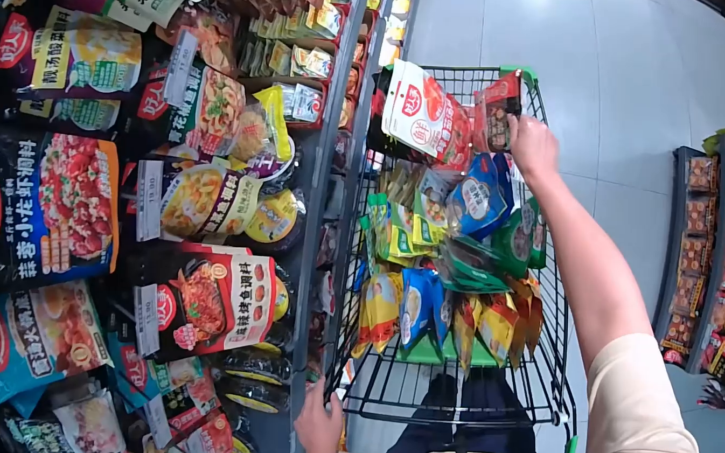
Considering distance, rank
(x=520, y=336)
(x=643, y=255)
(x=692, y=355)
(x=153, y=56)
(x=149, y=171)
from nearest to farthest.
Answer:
(x=149, y=171) < (x=153, y=56) < (x=520, y=336) < (x=692, y=355) < (x=643, y=255)

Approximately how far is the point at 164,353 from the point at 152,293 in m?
0.128

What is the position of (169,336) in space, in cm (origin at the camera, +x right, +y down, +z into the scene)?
(-32.0, 18.0, 45.2)

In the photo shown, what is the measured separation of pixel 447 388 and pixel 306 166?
0.950 meters

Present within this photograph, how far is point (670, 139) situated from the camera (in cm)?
111.1

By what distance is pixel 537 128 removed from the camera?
453 mm

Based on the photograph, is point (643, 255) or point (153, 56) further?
point (643, 255)

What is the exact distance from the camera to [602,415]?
0.198 m

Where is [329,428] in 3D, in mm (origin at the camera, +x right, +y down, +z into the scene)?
(-72, 375, 530)

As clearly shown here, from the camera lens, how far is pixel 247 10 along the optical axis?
658mm

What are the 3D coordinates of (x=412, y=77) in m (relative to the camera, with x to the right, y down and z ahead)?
(0.102, -0.317, 0.649)

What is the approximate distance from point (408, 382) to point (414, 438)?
514mm

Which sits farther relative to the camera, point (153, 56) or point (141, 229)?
point (153, 56)

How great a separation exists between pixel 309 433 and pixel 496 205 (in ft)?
1.991

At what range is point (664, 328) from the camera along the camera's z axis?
3.268ft

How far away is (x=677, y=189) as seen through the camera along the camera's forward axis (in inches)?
40.08

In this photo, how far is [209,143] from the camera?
0.604m

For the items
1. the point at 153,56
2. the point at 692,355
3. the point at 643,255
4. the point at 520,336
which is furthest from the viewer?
the point at 643,255

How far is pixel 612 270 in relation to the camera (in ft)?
0.909

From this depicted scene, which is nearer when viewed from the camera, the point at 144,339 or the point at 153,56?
the point at 144,339

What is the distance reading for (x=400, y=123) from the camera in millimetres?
642

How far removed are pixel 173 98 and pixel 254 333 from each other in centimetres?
43.9

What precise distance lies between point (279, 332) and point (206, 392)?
0.268 metres
